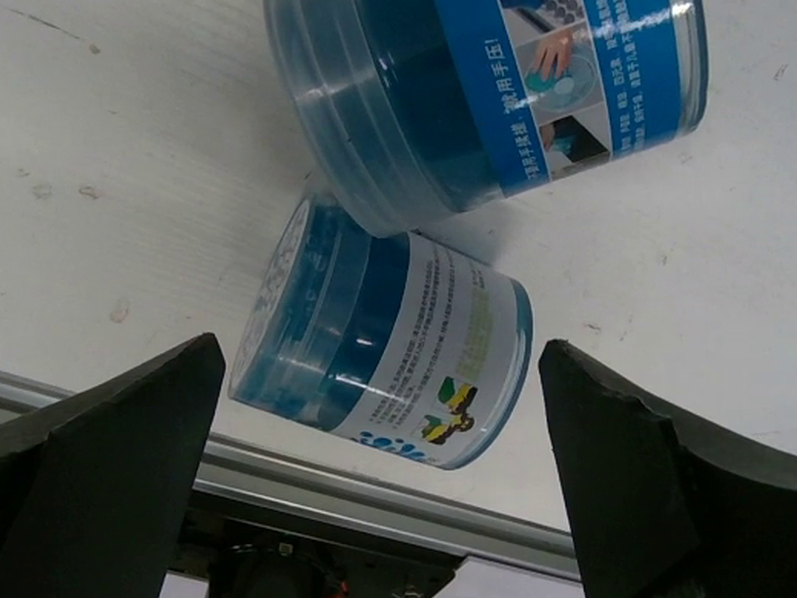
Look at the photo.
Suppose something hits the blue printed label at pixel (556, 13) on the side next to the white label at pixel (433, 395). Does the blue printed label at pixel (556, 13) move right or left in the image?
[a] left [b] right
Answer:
b
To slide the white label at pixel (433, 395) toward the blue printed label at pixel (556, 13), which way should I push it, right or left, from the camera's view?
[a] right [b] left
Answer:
a
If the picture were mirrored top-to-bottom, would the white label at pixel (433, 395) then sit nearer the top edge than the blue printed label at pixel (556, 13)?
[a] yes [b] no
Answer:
a
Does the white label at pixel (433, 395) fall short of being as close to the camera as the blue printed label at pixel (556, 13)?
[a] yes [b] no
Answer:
a
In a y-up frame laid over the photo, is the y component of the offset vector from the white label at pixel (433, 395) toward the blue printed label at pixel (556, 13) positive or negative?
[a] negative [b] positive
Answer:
b
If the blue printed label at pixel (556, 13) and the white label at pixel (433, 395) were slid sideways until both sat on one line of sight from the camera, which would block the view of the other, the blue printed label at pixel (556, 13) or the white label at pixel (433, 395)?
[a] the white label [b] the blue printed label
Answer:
b
